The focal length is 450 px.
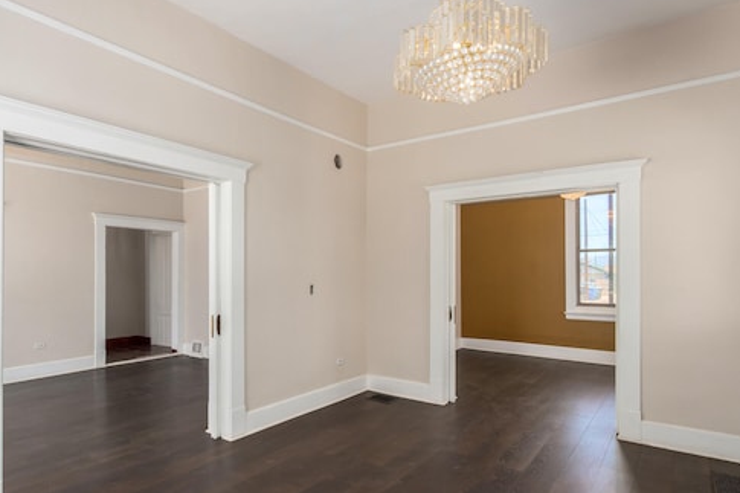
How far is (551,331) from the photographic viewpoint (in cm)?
733

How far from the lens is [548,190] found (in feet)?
13.7

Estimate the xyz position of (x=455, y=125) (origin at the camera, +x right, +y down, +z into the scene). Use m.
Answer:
(0.85, -1.22, 4.74)

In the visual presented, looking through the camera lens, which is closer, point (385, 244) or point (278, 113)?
point (278, 113)

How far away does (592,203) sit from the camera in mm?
7391

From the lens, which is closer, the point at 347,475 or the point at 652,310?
the point at 347,475

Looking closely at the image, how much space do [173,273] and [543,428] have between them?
5.94 m

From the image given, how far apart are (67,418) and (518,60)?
4.62 metres

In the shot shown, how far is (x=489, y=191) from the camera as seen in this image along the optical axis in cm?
448

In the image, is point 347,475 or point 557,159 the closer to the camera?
point 347,475

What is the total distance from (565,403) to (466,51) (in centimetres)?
382

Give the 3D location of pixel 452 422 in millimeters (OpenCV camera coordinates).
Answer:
(743, 1612, 4106)

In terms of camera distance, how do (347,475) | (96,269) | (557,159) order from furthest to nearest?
1. (96,269)
2. (557,159)
3. (347,475)

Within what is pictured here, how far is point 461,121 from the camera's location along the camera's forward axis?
4.70 metres

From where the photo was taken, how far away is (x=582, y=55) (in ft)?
13.6

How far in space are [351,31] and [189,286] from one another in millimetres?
5058

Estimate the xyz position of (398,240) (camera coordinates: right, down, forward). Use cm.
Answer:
(31, -6, 506)

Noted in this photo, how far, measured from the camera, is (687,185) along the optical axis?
3639mm

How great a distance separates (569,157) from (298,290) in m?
2.73

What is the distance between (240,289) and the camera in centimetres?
369

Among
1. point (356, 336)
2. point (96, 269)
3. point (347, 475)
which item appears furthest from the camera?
point (96, 269)

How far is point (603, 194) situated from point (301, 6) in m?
5.68

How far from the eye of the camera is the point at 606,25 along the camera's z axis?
12.6 ft
